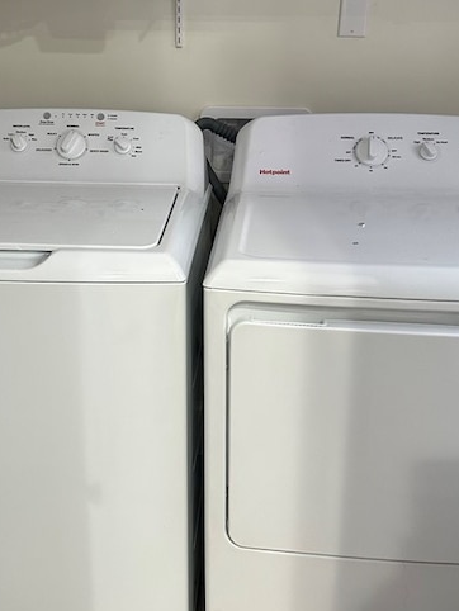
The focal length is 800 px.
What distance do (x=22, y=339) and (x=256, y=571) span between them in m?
0.62

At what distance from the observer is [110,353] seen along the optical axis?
4.61 ft

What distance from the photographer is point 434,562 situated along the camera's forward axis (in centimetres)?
152

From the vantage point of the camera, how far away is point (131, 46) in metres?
1.95

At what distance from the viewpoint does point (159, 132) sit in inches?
71.1

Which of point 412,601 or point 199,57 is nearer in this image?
point 412,601

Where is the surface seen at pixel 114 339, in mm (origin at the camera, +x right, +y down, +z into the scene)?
(-198, 56, 1396)

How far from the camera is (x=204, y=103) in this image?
200 cm

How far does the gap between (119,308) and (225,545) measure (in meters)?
0.51

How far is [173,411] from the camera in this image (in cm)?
146

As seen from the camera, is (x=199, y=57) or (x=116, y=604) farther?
(x=199, y=57)

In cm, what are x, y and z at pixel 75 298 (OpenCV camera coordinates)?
(-26, -1, 137)

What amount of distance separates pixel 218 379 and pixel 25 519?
19.0 inches

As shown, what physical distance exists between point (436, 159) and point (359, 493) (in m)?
0.75

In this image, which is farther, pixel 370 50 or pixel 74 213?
pixel 370 50

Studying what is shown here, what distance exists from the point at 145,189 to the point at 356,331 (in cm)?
65

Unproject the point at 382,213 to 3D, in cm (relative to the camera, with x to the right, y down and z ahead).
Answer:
(31, -19, 161)

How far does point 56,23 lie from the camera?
194 cm

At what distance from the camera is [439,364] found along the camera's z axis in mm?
1350

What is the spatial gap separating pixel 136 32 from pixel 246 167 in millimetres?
486

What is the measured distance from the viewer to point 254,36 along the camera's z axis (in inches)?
75.7
